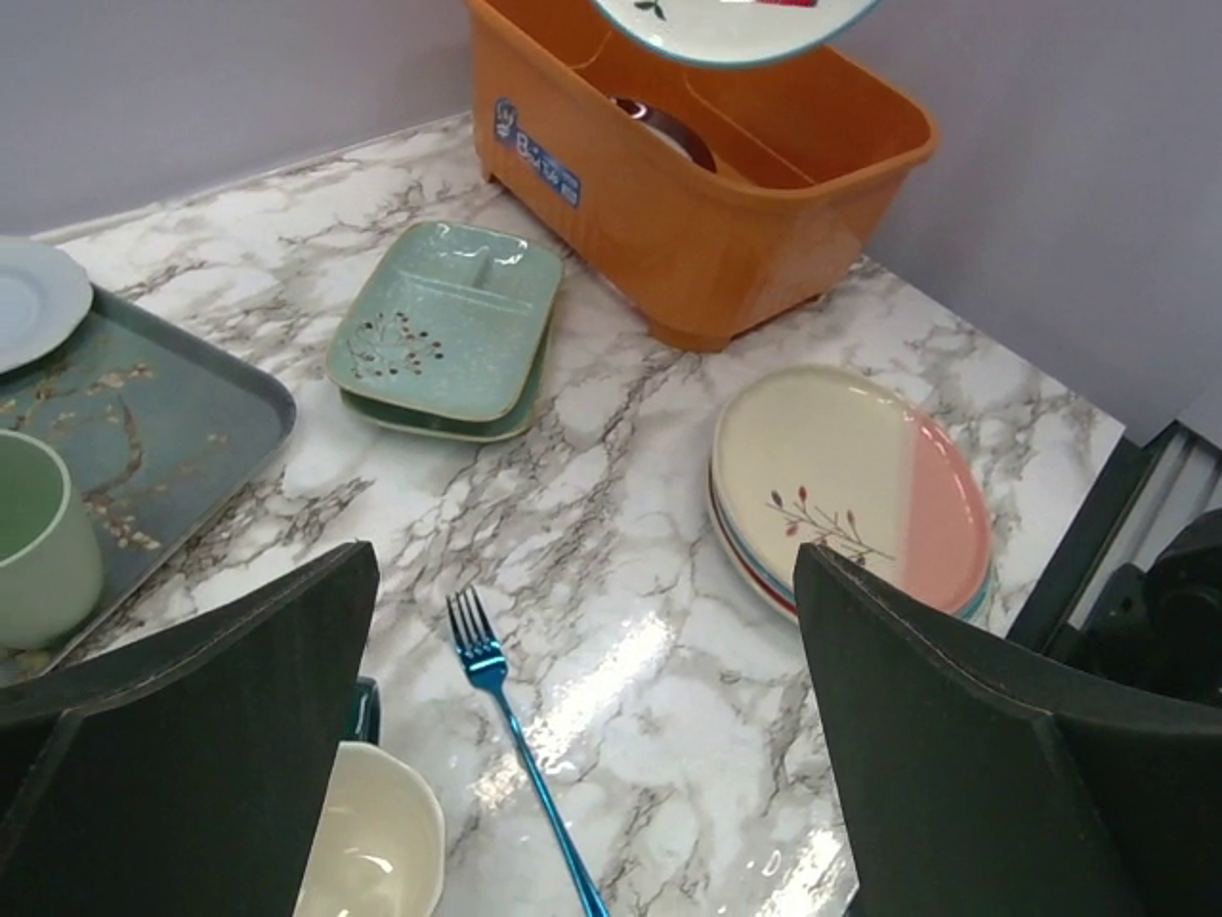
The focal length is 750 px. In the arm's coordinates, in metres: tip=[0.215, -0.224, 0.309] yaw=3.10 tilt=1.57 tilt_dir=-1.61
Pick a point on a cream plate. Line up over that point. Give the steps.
Cream plate: pixel (825, 457)
Spot straight below the gripper: (497, 876)
Error right in the picture ≈ 0.202 m
Error up in the picture ≈ 0.266 m
Picture right, in the arm's axes = (cos(yaw), sin(yaw)) = (cos(3.10), sin(3.10)) = (-0.999, 0.042)
Picture up, in the arm's axes = (-sin(yaw), cos(yaw)) = (-0.042, -0.999)
Move = error right · picture right + error up · picture up = 0.202 · (-0.999, 0.042) + 0.266 · (-0.042, -0.999) = (-0.213, -0.257) m
New position = tip + move = (0.215, -0.224) + (-0.213, -0.257) = (0.002, -0.481) m
Length of the move = √((-0.213)² + (-0.257)²) = 0.334 m
Lined up before moving (within 0.02 m)? 0.334 ≥ 0.02, so no
